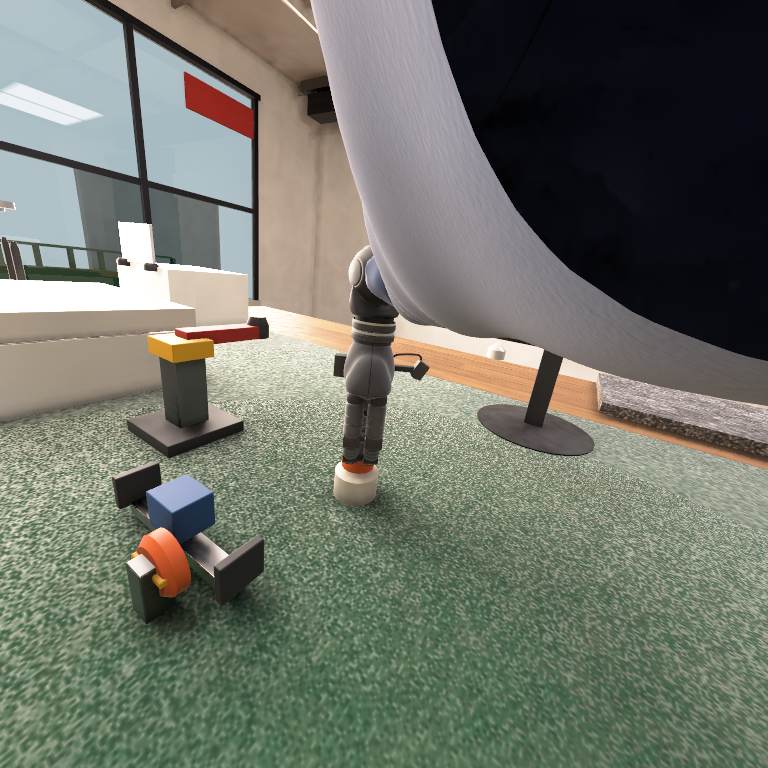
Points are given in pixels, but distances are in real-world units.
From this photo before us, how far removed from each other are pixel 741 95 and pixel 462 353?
6.028 ft

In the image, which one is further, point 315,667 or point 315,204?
point 315,204

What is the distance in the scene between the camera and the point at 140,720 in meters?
0.269

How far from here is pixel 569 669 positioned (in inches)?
13.61

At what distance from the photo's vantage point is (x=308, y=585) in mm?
400

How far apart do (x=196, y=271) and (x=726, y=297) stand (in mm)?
1874

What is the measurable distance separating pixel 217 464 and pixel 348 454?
304 mm

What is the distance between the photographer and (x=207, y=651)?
0.321 meters

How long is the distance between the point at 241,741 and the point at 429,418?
2.397ft

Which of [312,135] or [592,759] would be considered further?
[312,135]

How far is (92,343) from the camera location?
0.744 meters

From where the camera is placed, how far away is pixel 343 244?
4425 mm

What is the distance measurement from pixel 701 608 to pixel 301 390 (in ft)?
3.066

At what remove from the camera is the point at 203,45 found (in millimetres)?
2928

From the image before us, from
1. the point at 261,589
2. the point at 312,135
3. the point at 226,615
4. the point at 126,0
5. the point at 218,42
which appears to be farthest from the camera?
the point at 312,135

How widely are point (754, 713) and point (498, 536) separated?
284 millimetres

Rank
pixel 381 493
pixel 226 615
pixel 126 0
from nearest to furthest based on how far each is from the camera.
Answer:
pixel 226 615 → pixel 381 493 → pixel 126 0

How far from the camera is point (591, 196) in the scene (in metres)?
0.133

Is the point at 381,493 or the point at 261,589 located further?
the point at 381,493

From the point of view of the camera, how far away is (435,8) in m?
0.080

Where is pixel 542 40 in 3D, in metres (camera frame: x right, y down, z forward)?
(0.048, -0.104, 0.099)

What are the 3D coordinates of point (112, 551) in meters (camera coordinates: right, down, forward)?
(-0.343, 0.212, 0.412)

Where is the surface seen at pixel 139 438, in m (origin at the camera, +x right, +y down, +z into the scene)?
(-0.493, 0.110, 0.656)
